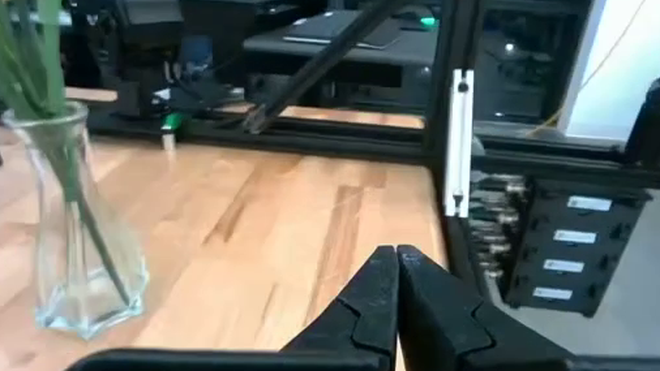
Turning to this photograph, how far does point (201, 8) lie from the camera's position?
81.1cm

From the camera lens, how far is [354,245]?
34.3 centimetres

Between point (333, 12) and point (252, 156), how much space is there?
2.305 feet

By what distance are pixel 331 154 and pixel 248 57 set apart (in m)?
0.397

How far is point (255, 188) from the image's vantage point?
422 mm

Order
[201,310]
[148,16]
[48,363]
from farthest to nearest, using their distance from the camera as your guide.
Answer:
[148,16] > [201,310] > [48,363]

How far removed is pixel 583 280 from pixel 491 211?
0.461ft

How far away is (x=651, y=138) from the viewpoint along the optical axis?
454 millimetres

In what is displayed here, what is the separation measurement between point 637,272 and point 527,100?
1.906 m

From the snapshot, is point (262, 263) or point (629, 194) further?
point (629, 194)

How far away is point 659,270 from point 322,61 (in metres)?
1.949

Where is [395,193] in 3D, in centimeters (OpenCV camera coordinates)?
(6.7, 0.8, 42.8)

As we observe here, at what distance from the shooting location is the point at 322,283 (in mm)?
301

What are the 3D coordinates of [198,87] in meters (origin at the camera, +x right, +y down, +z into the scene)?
(-0.187, -0.140, 0.609)

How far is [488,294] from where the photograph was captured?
0.960 feet

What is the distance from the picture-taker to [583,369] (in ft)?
0.110

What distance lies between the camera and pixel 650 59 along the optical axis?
2.616m

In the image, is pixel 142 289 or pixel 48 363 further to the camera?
pixel 142 289

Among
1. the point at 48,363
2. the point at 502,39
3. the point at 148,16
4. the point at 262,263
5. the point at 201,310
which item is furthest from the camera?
the point at 502,39

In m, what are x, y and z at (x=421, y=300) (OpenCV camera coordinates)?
(0.016, 0.020, 0.073)

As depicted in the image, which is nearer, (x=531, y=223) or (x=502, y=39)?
(x=531, y=223)

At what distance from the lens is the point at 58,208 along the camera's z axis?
0.233 meters

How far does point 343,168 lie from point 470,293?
1.310 feet
